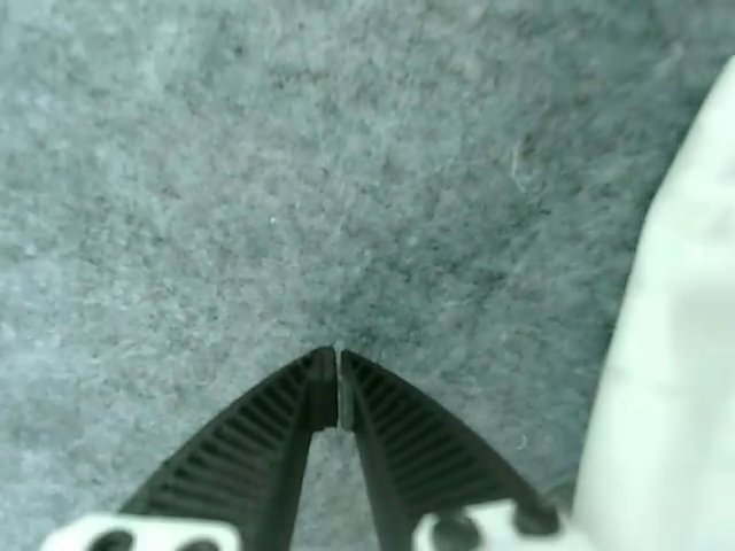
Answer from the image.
<question>Distance of the surface at (194, 160) from the lens? Give it in millimeters. Number only.</question>
<answer>112</answer>
<question>Distance of the surface at (432, 365) from the lens? Give it in millimeters. Number only.</question>
<answer>128</answer>
<question>Distance of the surface at (178, 390) from the lens? Give it in millimeters. Number only.</question>
<answer>128</answer>
<question>Distance of the surface at (383, 466) from the lens? Give it in millimeters. Number only.</question>
<answer>90</answer>
